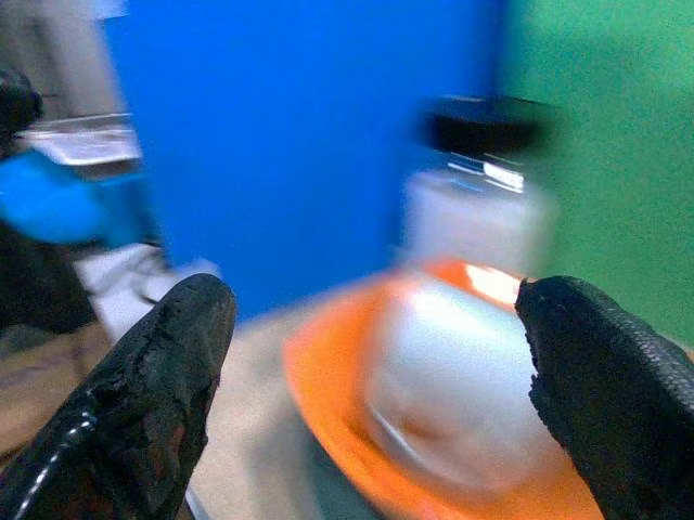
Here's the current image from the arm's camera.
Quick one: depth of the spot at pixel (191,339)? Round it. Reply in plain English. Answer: It's roughly 8 cm from the lens.
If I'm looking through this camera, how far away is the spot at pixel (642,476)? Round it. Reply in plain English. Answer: The camera is 6 cm from the spot at pixel (642,476).
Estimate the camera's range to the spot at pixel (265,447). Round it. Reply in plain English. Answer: It's 25 cm away.
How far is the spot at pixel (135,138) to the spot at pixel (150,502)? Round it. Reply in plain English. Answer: I get 24 cm.
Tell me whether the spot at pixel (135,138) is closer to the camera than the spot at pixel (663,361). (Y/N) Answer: N
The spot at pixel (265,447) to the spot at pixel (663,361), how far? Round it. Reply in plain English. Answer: About 23 cm, straight-line.
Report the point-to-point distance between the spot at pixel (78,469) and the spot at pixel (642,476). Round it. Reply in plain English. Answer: Approximately 8 cm.
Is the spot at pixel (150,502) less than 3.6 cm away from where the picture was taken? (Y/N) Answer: N
